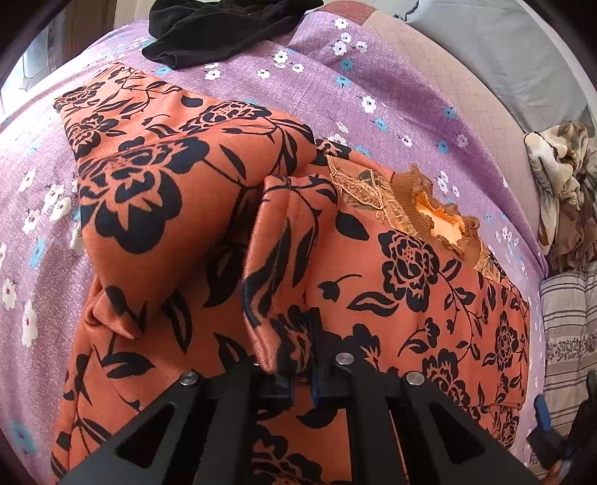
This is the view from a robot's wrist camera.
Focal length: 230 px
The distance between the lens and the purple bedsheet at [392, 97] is 24.4 centimeters.
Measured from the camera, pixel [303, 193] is 11.0 centimeters away.
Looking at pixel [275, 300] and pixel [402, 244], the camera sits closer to pixel [275, 300].
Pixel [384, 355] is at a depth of 11.8 centimeters.
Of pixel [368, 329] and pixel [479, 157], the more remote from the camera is pixel [479, 157].
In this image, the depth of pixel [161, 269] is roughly 8.3 centimeters.
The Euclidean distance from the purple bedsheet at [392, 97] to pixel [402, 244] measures 24.2 centimeters.
